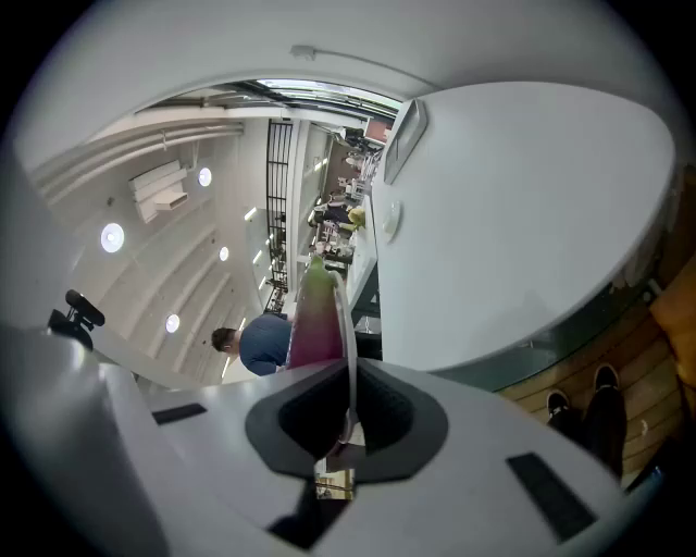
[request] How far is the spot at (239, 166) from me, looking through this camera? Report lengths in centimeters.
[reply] 425.2 cm
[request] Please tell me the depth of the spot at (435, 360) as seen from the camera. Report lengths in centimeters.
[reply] 24.1 cm
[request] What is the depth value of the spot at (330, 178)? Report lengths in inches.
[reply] 237.1 in
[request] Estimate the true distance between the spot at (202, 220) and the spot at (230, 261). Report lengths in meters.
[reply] 2.035 m
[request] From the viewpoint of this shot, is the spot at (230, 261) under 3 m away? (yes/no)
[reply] No
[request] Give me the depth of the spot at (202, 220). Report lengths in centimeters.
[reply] 409.4 cm
